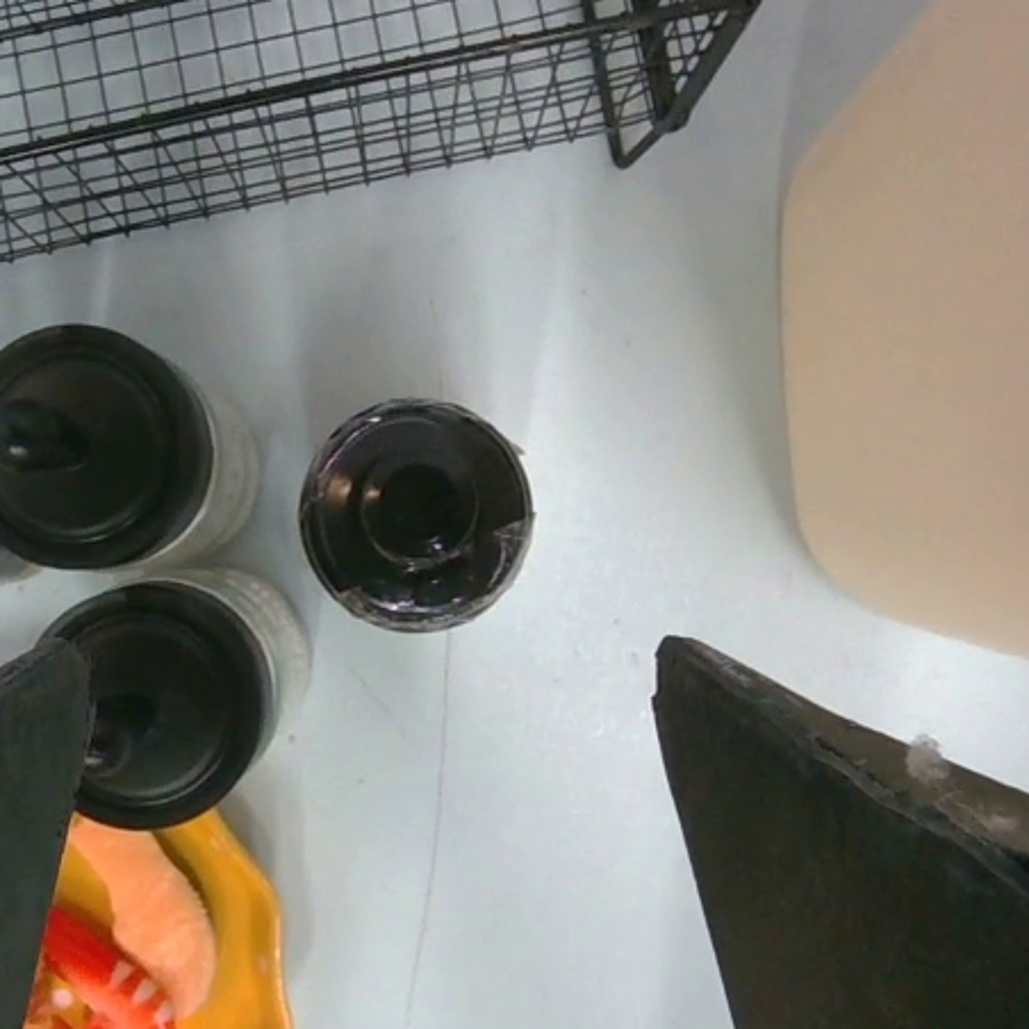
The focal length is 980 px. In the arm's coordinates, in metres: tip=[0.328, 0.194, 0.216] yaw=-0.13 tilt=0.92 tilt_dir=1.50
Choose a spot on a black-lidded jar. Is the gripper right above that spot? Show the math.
Black-lidded jar: pixel (410, 456)
Going straight down, the gripper lands at: (399, 632)
Error right in the picture ≈ 0.002 m
Error up in the picture ≈ 0.043 m
Picture right, in the arm's axes = (cos(yaw), sin(yaw)) = (cos(-0.13), sin(-0.13)) = (0.992, -0.130)
Picture up, in the arm's axes = (-sin(yaw), cos(yaw)) = (0.130, 0.992)
Move = error right × picture right + error up × picture up = 0.002 × (0.992, -0.130) + 0.043 × (0.130, 0.992) = (0.008, 0.042) m
New position = tip + move = (0.328, 0.194) + (0.008, 0.042) = (0.336, 0.236) m
Distance to move = √(0.008² + 0.042²) = 0.043 m
Lined up (within 0.02 m)? 0.043 ≥ 0.02, so no
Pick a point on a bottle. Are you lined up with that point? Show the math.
Bottle: pixel (187, 638)
Going straight down, the gripper lands at: (399, 632)
Error right in the picture ≈ -0.052 m
Error up in the picture ≈ -0.002 m
Picture right, in the arm's axes = (cos(yaw), sin(yaw)) = (cos(-0.13), sin(-0.13)) = (0.992, -0.130)
Picture up, in the arm's axes = (-sin(yaw), cos(yaw)) = (0.130, 0.992)
Move = error right × picture right + error up × picture up = -0.052 × (0.992, -0.130) + (-0.002) × (0.130, 0.992) = (-0.052, 0.005) m
New position = tip + move = (0.328, 0.194) + (-0.052, 0.005) = (0.276, 0.199) m
Distance to move = √((-0.052)² + 0.005²) = 0.052 m
Lined up (within 0.02 m)? 0.052 ≥ 0.02, so no
